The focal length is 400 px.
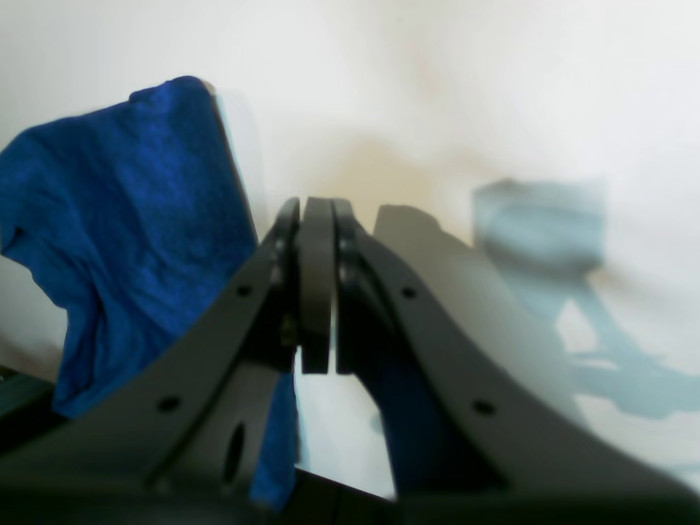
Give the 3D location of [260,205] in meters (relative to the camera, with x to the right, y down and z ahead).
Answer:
(-0.047, -0.030, 0.207)

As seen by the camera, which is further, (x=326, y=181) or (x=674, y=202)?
(x=326, y=181)

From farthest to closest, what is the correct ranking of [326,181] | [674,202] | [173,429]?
[326,181]
[674,202]
[173,429]

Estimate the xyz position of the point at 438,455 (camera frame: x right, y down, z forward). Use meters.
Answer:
(0.013, 0.030, 0.062)

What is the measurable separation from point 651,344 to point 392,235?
10.4 centimetres

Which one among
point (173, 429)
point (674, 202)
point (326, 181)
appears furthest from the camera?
point (326, 181)

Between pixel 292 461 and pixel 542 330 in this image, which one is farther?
pixel 292 461

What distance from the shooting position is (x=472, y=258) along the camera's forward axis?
0.555 ft

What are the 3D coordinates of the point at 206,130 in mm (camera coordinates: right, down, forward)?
(-68, -63, 185)

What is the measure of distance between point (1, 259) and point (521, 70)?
17.92 inches

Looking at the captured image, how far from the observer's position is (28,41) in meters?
0.25

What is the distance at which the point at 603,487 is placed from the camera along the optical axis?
47 millimetres

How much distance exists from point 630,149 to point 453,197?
0.06 m

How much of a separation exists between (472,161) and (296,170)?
0.265ft

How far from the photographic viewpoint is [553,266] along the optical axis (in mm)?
157

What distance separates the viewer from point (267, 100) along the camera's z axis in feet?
0.61

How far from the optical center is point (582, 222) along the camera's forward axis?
0.485 feet

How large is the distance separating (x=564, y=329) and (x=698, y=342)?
0.132ft

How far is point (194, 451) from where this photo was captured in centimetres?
5.2

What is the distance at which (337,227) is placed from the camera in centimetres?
10.6

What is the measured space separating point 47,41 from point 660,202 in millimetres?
331

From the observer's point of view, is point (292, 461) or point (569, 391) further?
point (292, 461)

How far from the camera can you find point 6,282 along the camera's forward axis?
373 mm
